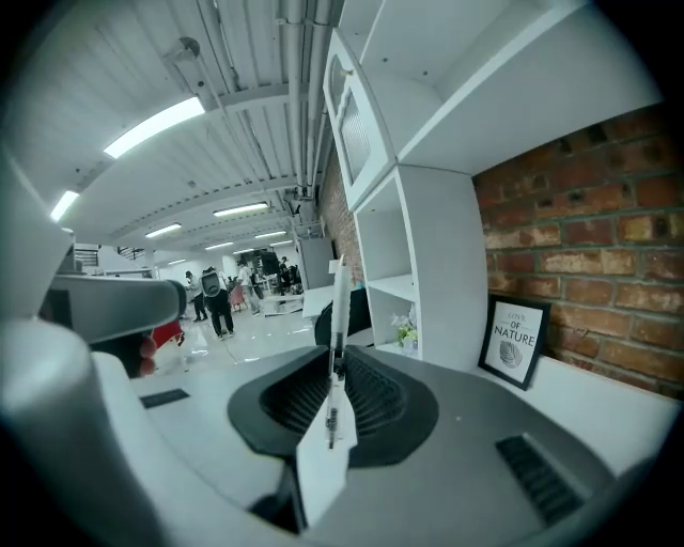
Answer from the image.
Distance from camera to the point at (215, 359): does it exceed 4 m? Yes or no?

No

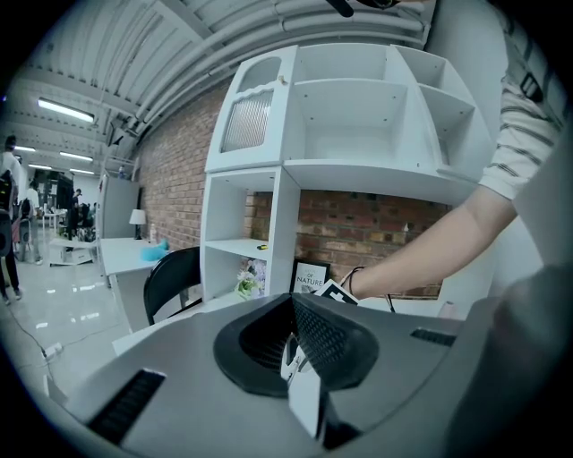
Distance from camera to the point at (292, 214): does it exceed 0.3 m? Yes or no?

Yes

